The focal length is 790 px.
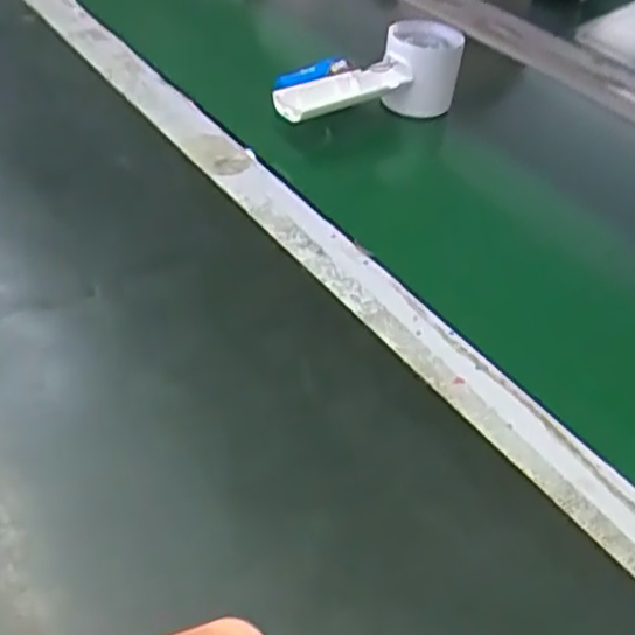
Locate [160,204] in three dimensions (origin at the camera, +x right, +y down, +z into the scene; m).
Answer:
(-0.096, -0.069, 0.480)

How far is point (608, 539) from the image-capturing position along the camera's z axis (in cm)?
32.6

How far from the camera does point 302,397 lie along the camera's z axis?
37.3cm

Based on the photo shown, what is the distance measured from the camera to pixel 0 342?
15.19 inches

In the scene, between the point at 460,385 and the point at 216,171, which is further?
the point at 216,171

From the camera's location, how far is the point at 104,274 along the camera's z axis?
0.42 m

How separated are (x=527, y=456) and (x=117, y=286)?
22.7 cm

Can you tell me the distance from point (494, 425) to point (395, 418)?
0.05m

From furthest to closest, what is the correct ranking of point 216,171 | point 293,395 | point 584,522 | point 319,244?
point 216,171, point 319,244, point 293,395, point 584,522

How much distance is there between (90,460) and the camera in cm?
33.5

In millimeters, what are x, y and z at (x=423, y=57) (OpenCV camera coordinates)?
(78, -193, 585)

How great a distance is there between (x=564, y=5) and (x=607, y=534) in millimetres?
721

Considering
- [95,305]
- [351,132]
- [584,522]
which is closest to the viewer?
[584,522]

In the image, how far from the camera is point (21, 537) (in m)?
0.31

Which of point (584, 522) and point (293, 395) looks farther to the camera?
point (293, 395)

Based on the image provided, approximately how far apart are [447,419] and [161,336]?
0.481 feet

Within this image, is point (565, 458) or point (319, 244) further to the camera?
point (319, 244)

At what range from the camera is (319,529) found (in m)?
0.32

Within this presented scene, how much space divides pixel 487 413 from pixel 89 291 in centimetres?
21.5

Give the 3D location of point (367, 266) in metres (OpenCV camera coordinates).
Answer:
(0.029, -0.029, 0.456)

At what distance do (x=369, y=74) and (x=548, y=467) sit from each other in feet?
1.16

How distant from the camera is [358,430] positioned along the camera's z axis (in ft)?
1.19

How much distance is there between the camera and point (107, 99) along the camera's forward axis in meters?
0.56
